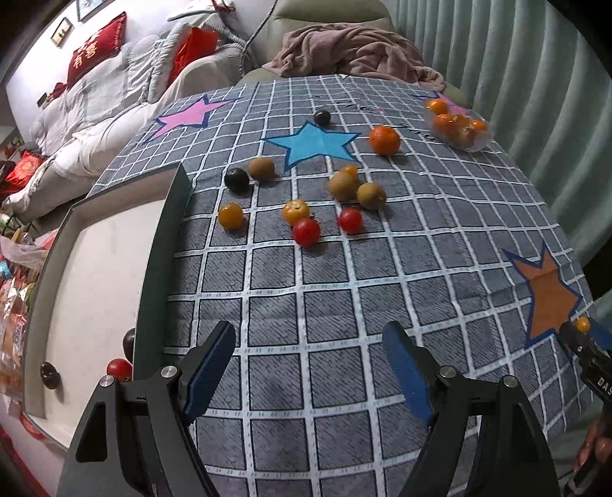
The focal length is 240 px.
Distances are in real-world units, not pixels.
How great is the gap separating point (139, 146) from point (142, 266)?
1.079 ft

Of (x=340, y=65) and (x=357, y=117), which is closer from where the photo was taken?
(x=357, y=117)

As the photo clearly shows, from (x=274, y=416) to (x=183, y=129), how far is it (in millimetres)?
458

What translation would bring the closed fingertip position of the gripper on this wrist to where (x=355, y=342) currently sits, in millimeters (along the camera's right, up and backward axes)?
(31, -18, -15)

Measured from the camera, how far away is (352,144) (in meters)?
0.273

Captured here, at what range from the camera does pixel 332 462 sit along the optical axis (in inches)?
4.06

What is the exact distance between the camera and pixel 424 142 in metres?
0.284

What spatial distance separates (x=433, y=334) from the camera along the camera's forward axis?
143mm

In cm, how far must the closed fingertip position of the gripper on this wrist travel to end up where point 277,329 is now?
3.1

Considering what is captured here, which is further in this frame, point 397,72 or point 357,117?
point 397,72

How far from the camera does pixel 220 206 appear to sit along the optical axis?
21.8 centimetres

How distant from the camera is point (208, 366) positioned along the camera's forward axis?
78 millimetres

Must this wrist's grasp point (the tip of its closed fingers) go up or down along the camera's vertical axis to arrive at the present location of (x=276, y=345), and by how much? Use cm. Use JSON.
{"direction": "down", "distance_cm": 2.0}

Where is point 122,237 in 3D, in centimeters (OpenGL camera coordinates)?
(-20.6, 2.7, -20.1)

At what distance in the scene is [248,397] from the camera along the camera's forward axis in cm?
12.8

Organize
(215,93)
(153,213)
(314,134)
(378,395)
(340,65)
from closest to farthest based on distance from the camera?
1. (378,395)
2. (153,213)
3. (314,134)
4. (215,93)
5. (340,65)

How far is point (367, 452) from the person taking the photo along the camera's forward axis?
0.345 feet

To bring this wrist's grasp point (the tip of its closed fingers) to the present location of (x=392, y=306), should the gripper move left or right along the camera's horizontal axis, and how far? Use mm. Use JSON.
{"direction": "right", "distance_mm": 60}

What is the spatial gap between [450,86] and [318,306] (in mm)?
1093

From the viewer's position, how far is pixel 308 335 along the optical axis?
14.9 centimetres

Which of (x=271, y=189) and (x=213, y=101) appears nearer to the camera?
(x=271, y=189)

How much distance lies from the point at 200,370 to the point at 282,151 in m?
0.260

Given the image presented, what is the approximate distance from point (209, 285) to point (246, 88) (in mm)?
523

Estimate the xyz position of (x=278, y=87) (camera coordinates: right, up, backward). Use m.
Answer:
(-0.069, 0.404, -0.435)

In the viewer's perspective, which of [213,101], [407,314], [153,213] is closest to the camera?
[407,314]

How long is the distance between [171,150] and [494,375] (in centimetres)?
48.1

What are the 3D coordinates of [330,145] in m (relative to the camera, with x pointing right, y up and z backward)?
(0.027, 0.147, -0.272)
